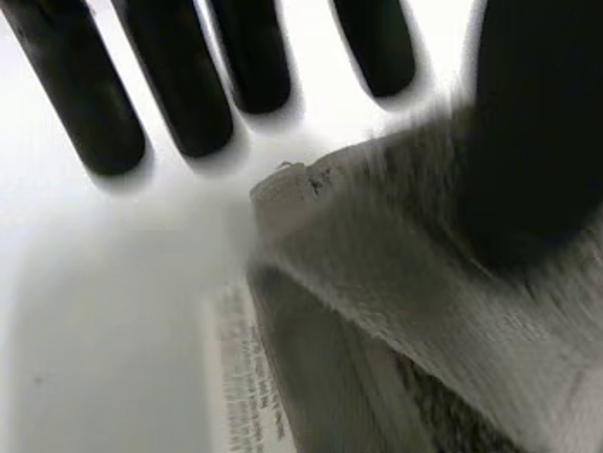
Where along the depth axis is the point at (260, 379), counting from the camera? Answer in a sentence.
The depth is 15.1 cm.
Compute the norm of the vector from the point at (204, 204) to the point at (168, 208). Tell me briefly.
Around 1.2 cm.
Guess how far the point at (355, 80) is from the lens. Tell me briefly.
Roughly 25.8 cm from the viewpoint.
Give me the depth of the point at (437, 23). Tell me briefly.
Around 28.8 cm.
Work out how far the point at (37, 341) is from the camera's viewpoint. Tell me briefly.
Close to 17.7 cm.
